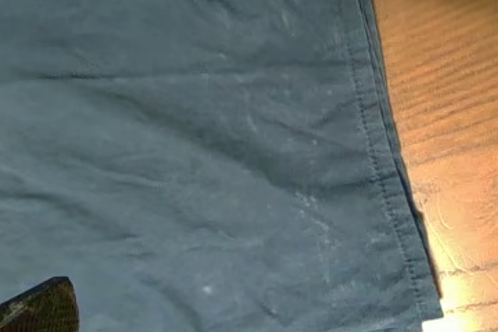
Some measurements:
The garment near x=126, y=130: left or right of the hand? left
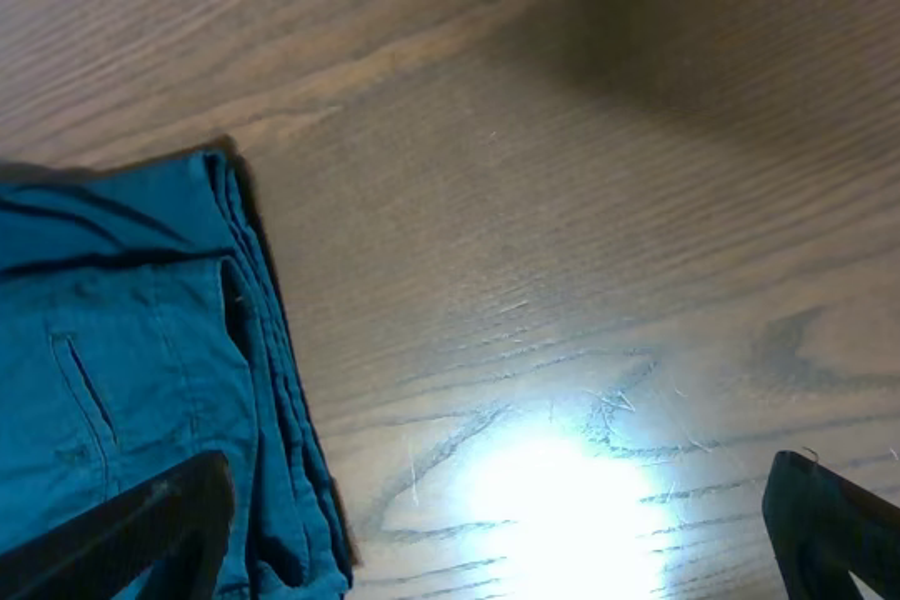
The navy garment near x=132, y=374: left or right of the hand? left
